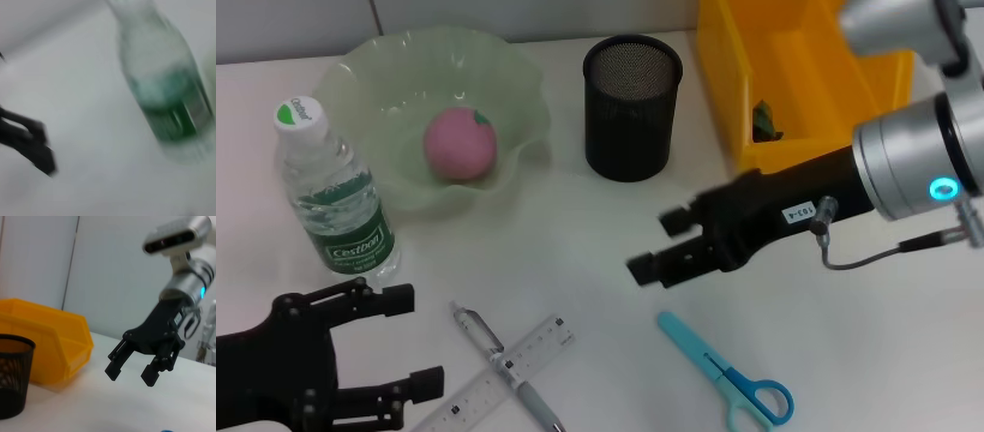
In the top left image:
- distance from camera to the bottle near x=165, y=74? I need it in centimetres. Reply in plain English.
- From the viewpoint of this photo, the bottle near x=165, y=74 is 35.0 centimetres away.
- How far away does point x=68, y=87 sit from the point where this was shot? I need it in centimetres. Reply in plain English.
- The camera sees point x=68, y=87 at a depth of 60.3 centimetres.
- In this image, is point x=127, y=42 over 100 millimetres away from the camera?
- Yes.
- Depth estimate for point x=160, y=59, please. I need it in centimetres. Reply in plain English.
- Along the camera's viewing axis, point x=160, y=59 is 34.5 centimetres out.
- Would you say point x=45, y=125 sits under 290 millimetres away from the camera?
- No.
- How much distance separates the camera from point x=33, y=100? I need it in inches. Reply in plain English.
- Along the camera's viewing axis, point x=33, y=100 is 24.2 inches out.
